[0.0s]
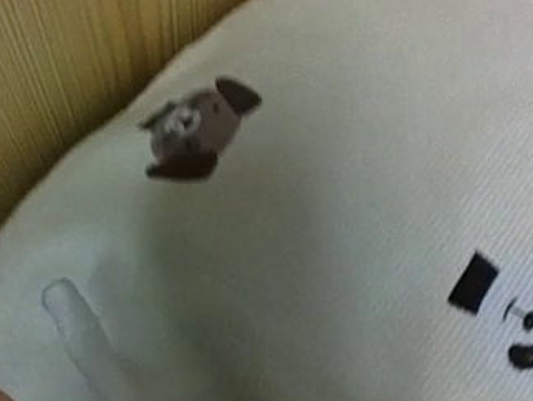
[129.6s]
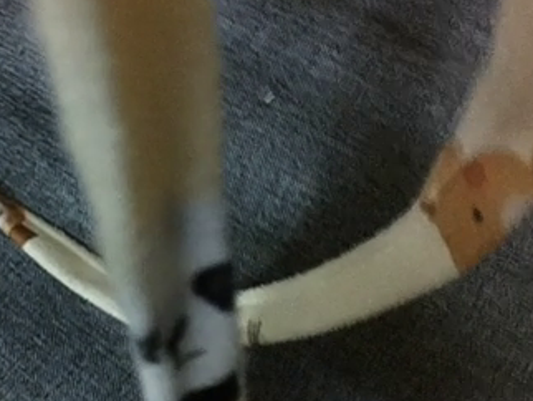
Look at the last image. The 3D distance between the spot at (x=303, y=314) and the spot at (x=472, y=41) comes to 10 centimetres.
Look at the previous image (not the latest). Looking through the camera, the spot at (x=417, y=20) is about 14 centimetres away.
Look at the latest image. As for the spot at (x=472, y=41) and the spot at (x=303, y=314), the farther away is the spot at (x=472, y=41).
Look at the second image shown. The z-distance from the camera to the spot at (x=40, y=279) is 14 centimetres.
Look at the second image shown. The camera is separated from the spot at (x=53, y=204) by 14 centimetres.
